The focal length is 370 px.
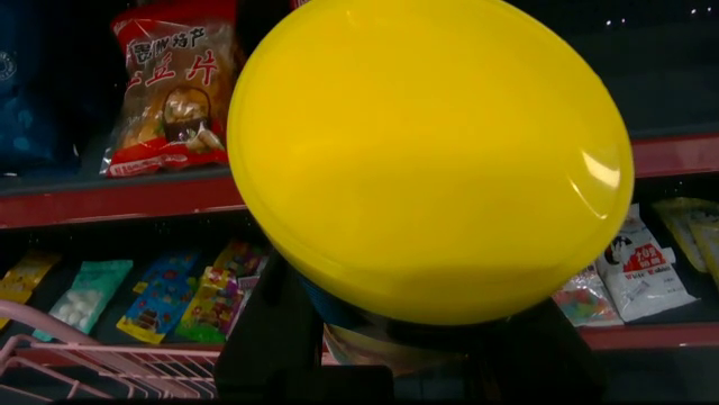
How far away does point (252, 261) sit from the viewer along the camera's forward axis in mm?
834

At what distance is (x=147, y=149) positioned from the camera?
1.438 feet

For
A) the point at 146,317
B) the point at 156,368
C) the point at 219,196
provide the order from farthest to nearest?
the point at 146,317
the point at 156,368
the point at 219,196

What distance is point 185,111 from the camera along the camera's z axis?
43.5cm

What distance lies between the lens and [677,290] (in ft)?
2.17

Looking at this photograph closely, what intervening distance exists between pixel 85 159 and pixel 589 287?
2.781 feet

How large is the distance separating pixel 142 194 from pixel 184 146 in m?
0.08

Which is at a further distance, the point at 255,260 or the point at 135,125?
the point at 255,260

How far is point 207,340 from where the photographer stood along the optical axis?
2.269ft

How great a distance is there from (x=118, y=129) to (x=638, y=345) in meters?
0.89

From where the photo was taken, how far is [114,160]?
45.6 cm

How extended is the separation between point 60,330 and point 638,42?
0.90 m

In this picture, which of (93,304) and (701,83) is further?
(93,304)

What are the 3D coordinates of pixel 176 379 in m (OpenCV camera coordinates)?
(-0.280, 0.263, 0.558)

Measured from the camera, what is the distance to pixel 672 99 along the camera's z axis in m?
0.43

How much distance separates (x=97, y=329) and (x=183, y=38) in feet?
2.21

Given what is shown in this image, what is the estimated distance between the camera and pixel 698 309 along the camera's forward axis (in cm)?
65.3

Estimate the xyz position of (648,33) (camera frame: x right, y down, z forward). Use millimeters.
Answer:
(435, -263, 550)

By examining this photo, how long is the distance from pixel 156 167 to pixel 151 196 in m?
0.04

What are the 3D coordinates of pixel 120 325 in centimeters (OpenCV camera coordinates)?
(-49.1, 24.2, 74.9)

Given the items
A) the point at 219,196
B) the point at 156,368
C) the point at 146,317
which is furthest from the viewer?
the point at 146,317

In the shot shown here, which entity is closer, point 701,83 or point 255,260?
point 701,83

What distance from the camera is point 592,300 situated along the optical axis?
66.0 centimetres
